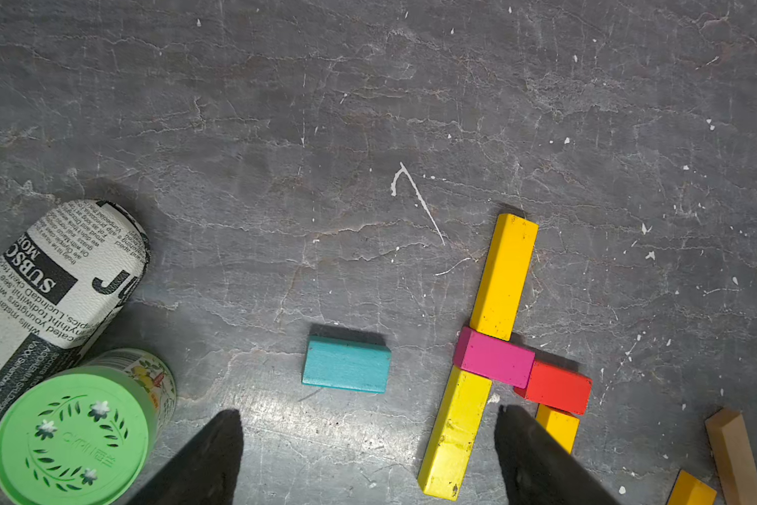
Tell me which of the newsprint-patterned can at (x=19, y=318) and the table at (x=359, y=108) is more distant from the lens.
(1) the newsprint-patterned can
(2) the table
2

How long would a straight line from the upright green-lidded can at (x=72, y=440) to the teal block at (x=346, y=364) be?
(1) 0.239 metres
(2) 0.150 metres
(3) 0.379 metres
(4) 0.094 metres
2

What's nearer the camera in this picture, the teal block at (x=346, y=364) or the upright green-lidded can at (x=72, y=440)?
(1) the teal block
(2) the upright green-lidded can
2

